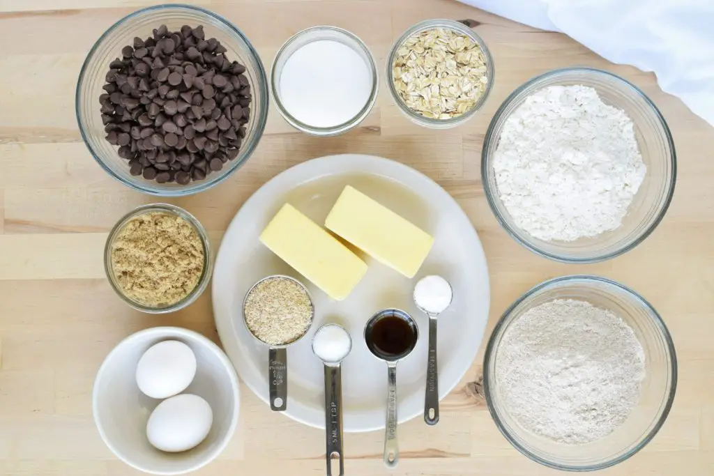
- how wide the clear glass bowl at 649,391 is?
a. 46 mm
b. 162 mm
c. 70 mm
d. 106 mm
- b. 162 mm
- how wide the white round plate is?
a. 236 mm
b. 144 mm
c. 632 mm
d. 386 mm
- a. 236 mm
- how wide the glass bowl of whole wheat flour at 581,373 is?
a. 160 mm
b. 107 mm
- a. 160 mm
